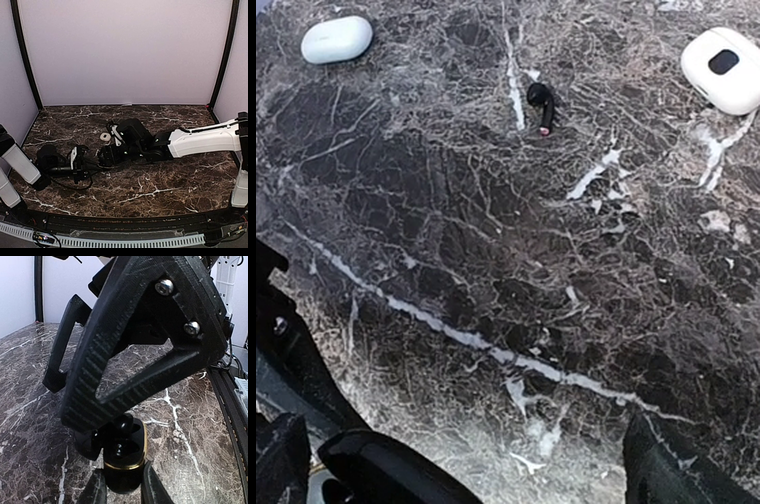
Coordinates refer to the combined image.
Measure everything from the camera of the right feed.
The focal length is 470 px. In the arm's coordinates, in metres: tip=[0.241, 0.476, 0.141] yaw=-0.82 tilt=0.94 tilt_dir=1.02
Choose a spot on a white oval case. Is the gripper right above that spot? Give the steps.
White oval case: pixel (338, 40)
Where the gripper would land: (559, 425)
Offset right in the picture ≈ -0.146 m
Offset up in the picture ≈ 0.273 m
Picture right, in the arm's axes = (cos(yaw), sin(yaw)) = (cos(-0.82), sin(-0.82)) = (0.682, -0.731)
Picture up, in the arm's axes = (-sin(yaw), cos(yaw)) = (0.731, 0.682)
Move = offset right · picture right + offset up · picture up = -0.146 · (0.682, -0.731) + 0.273 · (0.731, 0.682) = (0.100, 0.293) m
New position = tip + move = (0.241, 0.476) + (0.100, 0.293) = (0.341, 0.769) m
Distance to move = √(0.100² + 0.293²) = 0.310 m
Lined up (within 0.02 m)? 0.310 ≥ 0.02, so no
